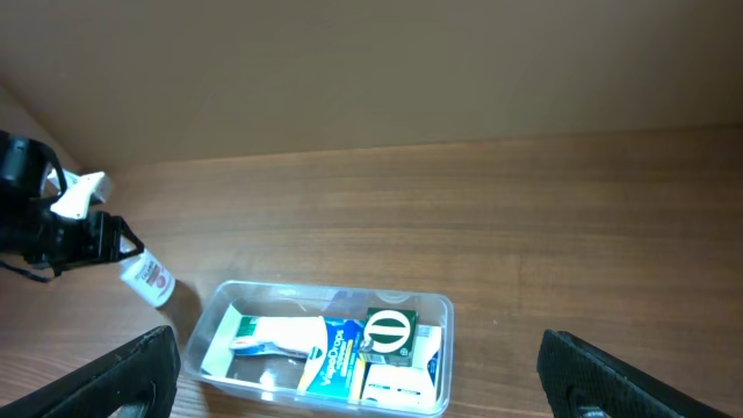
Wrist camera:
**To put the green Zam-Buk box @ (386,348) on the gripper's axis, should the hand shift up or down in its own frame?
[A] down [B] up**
A

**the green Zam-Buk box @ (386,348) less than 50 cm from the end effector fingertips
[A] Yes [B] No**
A

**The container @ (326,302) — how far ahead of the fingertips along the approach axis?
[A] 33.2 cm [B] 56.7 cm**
A

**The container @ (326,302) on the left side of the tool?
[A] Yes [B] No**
A

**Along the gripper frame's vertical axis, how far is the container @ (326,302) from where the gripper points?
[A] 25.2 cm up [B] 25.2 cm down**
B

